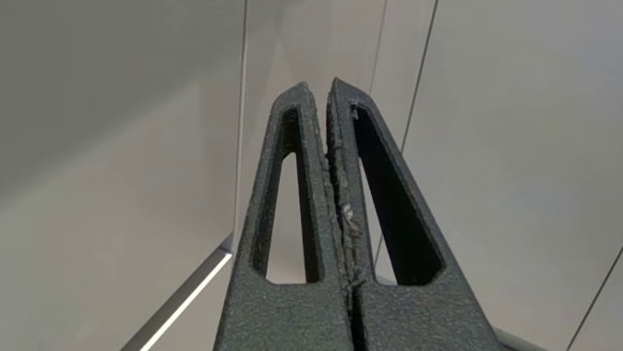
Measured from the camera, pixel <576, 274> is 35.5 inches away.
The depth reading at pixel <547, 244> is 35.2 inches.
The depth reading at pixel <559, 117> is 30.8 inches.
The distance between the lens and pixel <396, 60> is 32.8 inches.
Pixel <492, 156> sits 33.7 inches from the camera.
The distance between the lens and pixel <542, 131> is 31.6 inches.
